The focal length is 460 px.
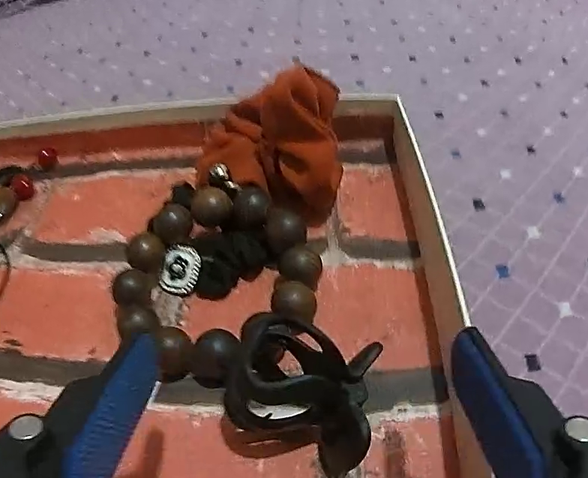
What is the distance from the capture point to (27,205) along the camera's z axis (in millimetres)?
271

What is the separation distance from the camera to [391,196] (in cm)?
25.5

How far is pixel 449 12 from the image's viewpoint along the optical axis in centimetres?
49.7

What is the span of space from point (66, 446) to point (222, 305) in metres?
0.138

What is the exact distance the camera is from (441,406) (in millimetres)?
163

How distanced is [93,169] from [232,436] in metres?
0.213

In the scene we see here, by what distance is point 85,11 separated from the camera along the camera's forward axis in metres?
0.669

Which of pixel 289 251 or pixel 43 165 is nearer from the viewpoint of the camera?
pixel 289 251

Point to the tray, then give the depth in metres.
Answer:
(439,234), 0.189 metres

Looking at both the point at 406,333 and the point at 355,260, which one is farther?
the point at 355,260

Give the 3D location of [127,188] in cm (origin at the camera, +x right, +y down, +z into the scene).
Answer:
(-10.4, -3.1, 27.5)

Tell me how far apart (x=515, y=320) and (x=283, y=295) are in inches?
4.05

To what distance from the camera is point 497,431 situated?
8.2 cm

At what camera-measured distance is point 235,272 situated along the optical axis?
0.689 ft

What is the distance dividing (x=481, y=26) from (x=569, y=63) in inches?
4.69

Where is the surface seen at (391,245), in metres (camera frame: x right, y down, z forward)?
(0.048, 0.003, 0.228)

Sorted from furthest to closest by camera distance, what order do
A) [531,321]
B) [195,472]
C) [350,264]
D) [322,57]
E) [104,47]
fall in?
[104,47]
[322,57]
[350,264]
[531,321]
[195,472]

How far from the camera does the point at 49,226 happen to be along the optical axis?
0.833 ft
